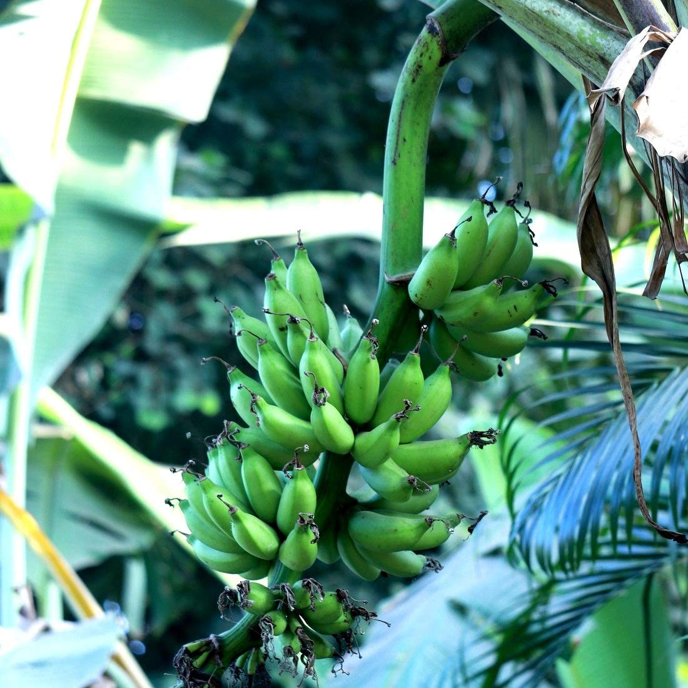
> Estimate how far from the lens the unripe banana at <439, 455> is. Measure in m. Digits only.
1.3
> What's the distance from my viewpoint to the banana cluster at <480, 289> (m)? Digits only.
1.3
> Distance, the unripe banana at <439, 455> to the banana cluster at <480, 289> (m)? Digits only.
0.2
> Estimate depth: the banana bunch at <311, 423>. Measure in m. Digits only.
1.3
